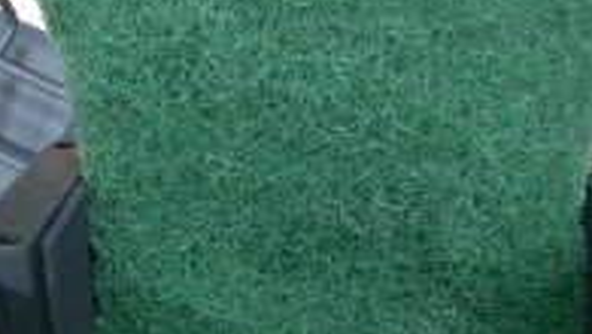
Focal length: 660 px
**Please tell me the depth of point [368, 31] as seen from the camera.**
0.063 m

**Work out how far point [311, 177] is from the camera's viewpoint.**
0.067 m

**Depth estimate for point [214, 16], please.**
0.064 m

**Checking: how far is point [220, 302] from point [444, 138]?**
0.029 m

**Distance of point [220, 302] from camera < 0.1 m? Reply YES or NO.**
YES

